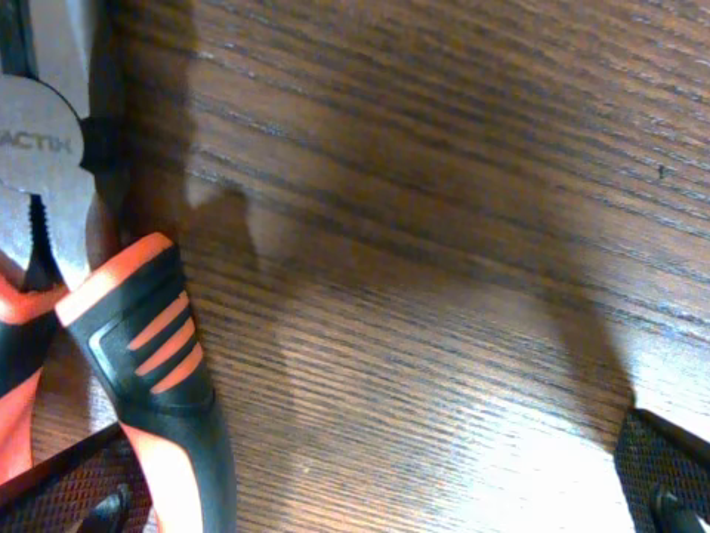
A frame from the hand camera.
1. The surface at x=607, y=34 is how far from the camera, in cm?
About 7.2 centimeters.
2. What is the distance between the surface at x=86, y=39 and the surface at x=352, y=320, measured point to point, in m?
The distance is about 0.060 meters.
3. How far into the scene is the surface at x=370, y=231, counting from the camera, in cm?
The surface at x=370, y=231 sits about 8.5 centimeters away.
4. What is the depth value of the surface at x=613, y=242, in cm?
It's 8.1 centimeters away.
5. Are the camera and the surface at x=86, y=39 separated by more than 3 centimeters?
yep
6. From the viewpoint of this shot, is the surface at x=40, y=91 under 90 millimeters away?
yep
